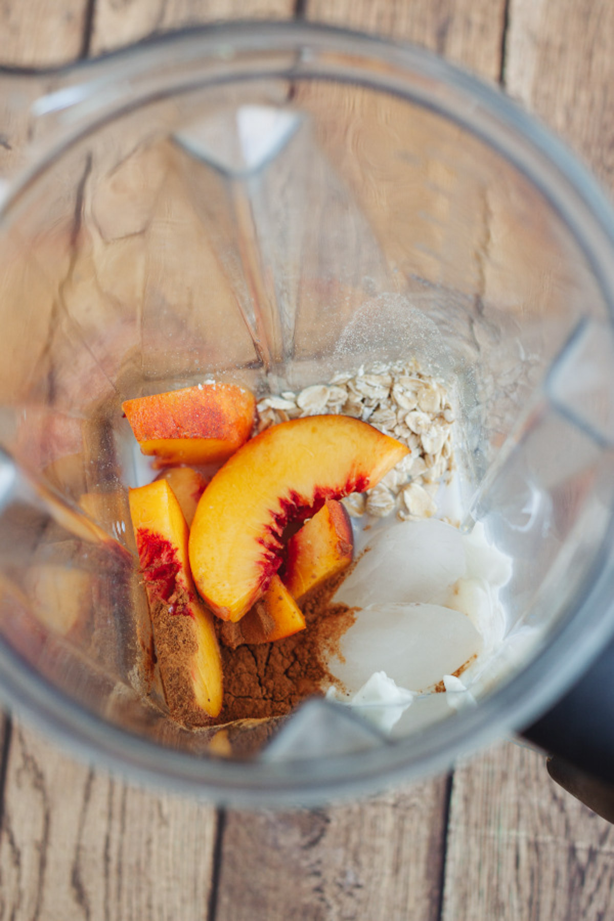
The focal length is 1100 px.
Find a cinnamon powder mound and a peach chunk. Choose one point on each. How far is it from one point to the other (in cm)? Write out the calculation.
Cinnamon powder mound: at (282, 659), depth ≈ 27.2 cm
Peach chunk: at (177, 607), depth ≈ 26.9 cm
Offset in the image plane ≈ 2.9 cm
Depth offset = 27.2 - 26.9 = 0.3 cm
Distance = √(offset in the image plane² + depth offset²) = √(2.9² + 0.3²) = 2.9 cm
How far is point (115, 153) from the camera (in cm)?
24.3
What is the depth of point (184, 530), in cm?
27.5
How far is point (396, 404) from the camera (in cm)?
29.6
